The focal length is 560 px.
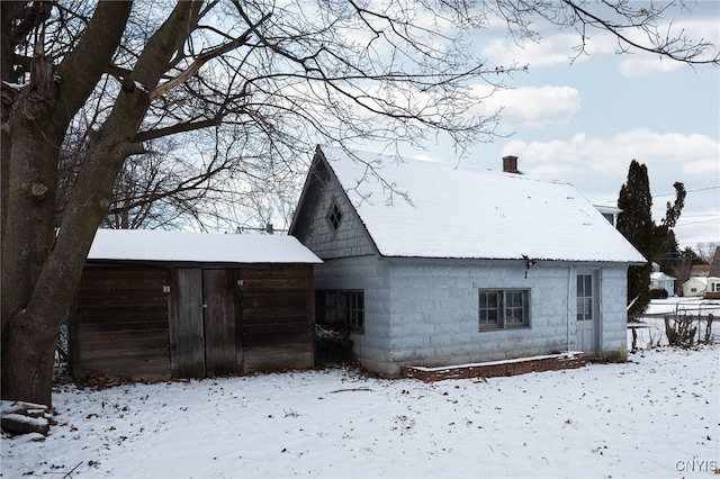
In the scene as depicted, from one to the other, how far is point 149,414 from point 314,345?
5.03 m

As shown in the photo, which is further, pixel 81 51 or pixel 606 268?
pixel 606 268

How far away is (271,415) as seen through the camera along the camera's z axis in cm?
842

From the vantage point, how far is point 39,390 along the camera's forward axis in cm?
736

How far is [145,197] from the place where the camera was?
1356cm

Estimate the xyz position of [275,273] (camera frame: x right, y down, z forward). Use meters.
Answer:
(-1.92, 0.78, 12.63)

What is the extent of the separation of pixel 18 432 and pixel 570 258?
12379 millimetres

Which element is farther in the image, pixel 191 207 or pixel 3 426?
pixel 191 207

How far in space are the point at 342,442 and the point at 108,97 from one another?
10.8 metres

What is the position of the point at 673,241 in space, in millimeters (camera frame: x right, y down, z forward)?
(40960, 221, 72875)

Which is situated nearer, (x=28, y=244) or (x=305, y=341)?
(x=28, y=244)

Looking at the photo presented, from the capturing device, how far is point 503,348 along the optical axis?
1345 centimetres

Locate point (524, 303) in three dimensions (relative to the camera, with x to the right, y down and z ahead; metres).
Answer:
(4.16, 1.61, 14.09)

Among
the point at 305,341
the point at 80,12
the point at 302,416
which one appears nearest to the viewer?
the point at 302,416

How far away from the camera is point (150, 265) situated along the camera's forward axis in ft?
37.2

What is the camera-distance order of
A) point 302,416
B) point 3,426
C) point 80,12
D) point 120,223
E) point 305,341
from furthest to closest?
1. point 120,223
2. point 305,341
3. point 80,12
4. point 302,416
5. point 3,426

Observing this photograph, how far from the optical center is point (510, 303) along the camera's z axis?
1393cm

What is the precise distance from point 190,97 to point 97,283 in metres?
4.05

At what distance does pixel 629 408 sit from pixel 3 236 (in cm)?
975

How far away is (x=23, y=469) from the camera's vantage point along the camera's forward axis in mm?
5887

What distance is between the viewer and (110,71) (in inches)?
341

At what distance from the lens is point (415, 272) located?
12258 millimetres

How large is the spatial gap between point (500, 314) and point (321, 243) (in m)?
4.87
